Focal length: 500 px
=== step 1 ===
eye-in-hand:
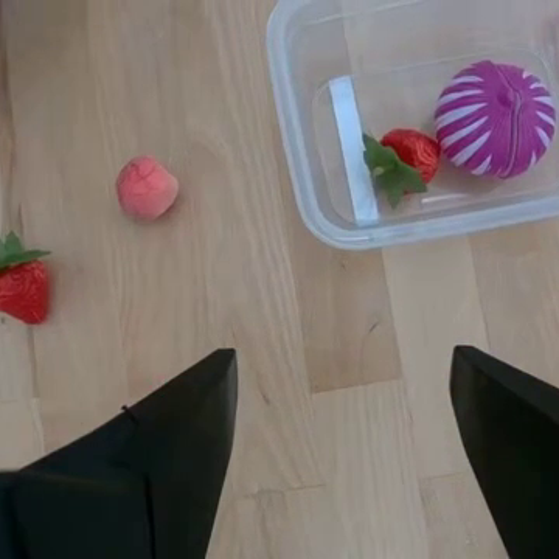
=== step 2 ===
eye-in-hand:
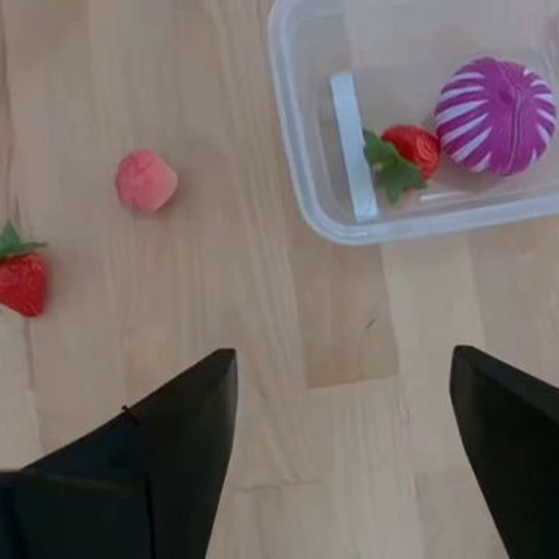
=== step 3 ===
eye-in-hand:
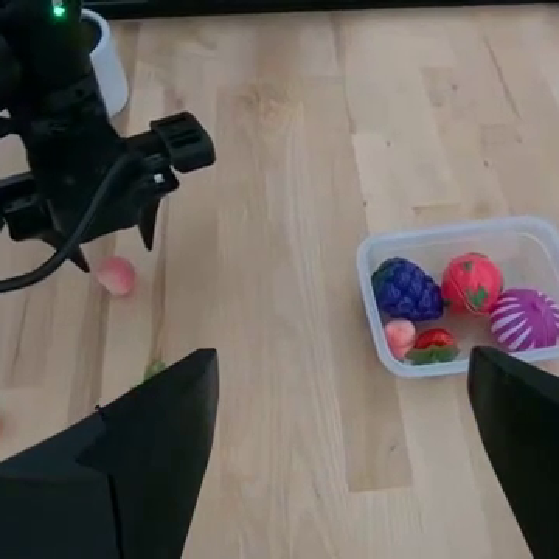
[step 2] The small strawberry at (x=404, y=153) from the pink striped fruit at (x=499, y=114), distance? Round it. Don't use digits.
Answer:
four centimetres
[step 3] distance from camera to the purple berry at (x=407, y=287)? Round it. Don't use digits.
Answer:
forty centimetres
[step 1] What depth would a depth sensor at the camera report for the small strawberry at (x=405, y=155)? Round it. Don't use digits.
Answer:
twenty-four centimetres
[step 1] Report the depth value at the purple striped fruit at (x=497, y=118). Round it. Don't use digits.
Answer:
twenty-three centimetres
